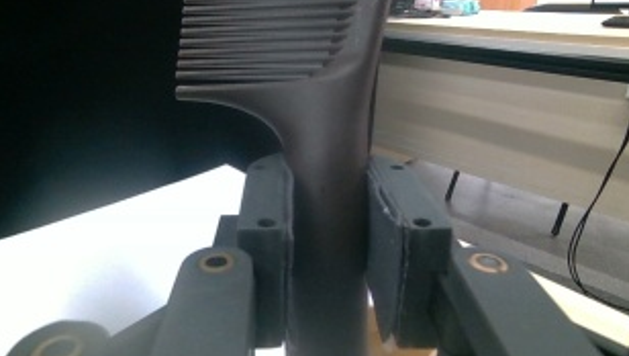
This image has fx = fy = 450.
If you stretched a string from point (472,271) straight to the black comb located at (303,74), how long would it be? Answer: 1.8in
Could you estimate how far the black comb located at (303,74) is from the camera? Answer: 3.4in
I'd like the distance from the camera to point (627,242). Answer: 63.9in
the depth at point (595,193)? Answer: 52.3in
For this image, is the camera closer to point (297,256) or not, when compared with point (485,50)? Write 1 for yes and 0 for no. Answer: 1
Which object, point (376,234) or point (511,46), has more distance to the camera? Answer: point (511,46)
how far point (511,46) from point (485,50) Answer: 2.2in
